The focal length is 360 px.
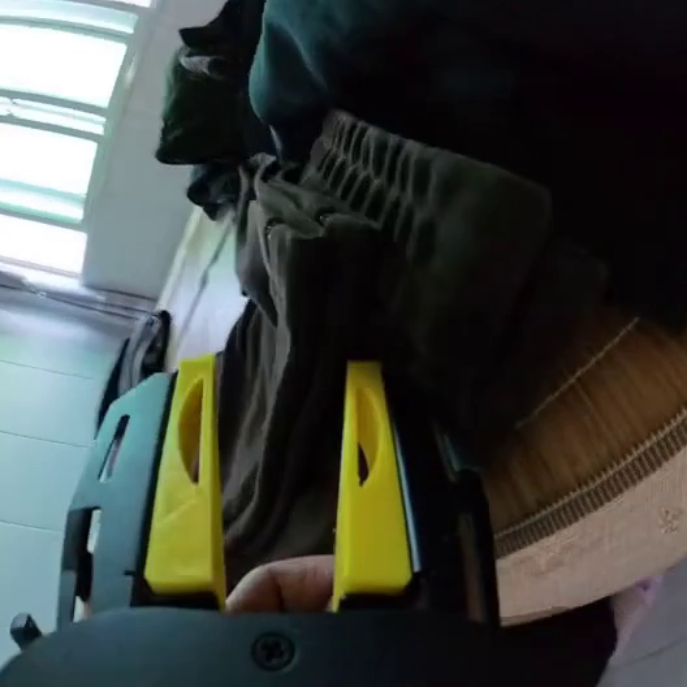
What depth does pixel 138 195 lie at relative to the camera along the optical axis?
2331 mm

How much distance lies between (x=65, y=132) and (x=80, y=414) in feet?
7.120

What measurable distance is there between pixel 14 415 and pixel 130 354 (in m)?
1.738

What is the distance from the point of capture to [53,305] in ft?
8.756

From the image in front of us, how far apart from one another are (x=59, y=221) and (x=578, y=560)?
3441 millimetres

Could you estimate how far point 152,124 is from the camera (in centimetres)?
204.4

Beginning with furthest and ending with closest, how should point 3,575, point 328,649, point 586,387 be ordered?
point 3,575, point 586,387, point 328,649

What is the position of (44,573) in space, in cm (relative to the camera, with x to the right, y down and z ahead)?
(-173.2, 134.4, 138.6)

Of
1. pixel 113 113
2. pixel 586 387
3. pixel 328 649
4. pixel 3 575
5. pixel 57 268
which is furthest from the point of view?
pixel 57 268

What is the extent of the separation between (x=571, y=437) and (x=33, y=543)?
262.1 centimetres

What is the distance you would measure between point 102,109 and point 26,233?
4.261 feet

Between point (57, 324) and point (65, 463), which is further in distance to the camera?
point (57, 324)

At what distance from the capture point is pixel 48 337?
2.476 meters

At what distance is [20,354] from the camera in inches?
87.28

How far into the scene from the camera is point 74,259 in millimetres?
2596

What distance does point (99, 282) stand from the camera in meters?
2.700

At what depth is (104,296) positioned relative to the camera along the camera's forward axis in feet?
8.968

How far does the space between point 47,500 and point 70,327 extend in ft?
5.363

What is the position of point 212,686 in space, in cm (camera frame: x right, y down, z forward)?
(-1.6, 4.7, 3.4)

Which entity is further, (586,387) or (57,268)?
(57,268)

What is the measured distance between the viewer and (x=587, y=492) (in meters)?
0.142

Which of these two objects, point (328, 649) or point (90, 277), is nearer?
point (328, 649)

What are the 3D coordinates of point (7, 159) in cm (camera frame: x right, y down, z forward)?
(-255.5, -157.1, 187.8)
